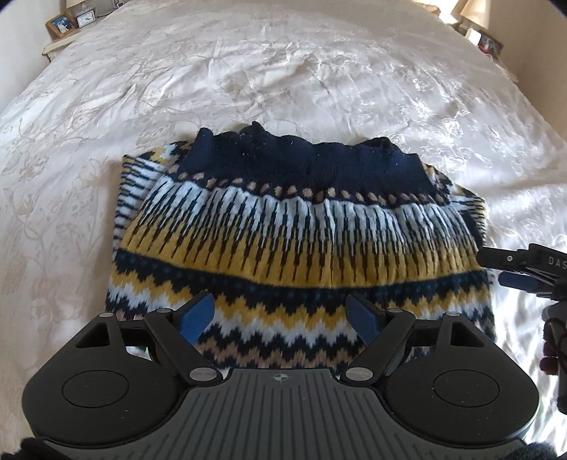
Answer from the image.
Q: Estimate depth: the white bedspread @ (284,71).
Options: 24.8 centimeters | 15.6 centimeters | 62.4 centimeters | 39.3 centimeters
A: 39.3 centimeters
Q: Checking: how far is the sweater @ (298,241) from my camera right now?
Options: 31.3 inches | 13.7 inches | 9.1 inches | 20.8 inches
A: 9.1 inches
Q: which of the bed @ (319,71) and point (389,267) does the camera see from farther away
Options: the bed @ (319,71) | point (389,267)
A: the bed @ (319,71)
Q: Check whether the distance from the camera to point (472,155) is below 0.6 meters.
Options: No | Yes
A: Yes
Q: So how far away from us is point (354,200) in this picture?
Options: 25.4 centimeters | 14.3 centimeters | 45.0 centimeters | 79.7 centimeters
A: 25.4 centimeters
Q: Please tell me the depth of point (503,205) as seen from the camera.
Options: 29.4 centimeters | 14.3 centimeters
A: 29.4 centimeters
